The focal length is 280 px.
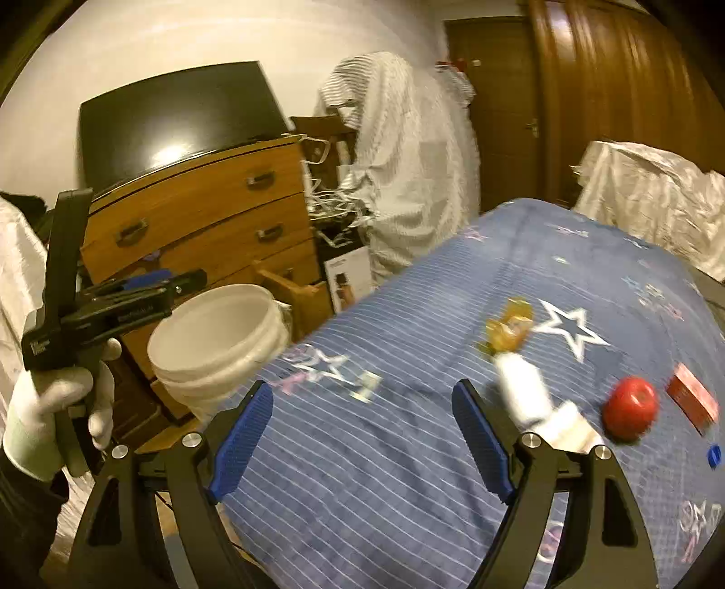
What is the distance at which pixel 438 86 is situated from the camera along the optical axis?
1.361 meters

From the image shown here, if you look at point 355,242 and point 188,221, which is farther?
point 355,242

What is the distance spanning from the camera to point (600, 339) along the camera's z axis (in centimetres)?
33.4

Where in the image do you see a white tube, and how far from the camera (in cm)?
[525, 390], 25.3 cm

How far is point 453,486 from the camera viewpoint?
0.210 meters

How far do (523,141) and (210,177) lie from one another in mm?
2388

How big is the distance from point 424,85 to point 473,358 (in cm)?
164.2

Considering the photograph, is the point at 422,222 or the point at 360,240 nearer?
the point at 360,240

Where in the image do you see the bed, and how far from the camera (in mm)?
(408,453), 239 mm

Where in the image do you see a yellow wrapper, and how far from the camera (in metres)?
(507, 329), 0.326 metres

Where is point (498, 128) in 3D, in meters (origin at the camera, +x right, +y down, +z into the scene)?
(1.191, -1.597, 1.839)

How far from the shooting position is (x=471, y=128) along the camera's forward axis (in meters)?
1.747

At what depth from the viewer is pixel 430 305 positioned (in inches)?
17.21

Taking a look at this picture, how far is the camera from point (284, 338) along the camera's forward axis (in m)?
0.416

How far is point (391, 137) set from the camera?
1.141 meters

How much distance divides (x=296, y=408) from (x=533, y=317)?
383mm

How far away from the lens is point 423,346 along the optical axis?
1.192ft

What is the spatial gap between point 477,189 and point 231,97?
1.877 metres

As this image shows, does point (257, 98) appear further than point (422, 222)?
No

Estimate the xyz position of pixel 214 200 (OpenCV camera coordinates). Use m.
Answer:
(-0.428, -0.320, 0.682)
